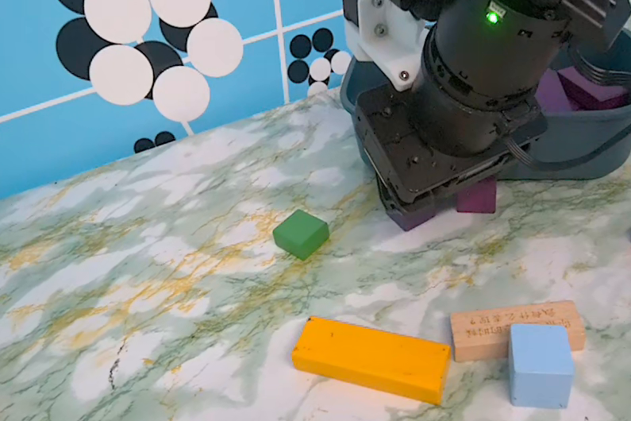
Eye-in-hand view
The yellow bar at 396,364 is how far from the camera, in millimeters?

306 millimeters.

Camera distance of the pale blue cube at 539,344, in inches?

11.4 inches.

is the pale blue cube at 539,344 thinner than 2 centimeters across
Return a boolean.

False

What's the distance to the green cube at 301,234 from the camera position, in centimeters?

39.9 centimeters.

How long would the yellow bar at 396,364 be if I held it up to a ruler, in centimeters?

8.9 centimeters.

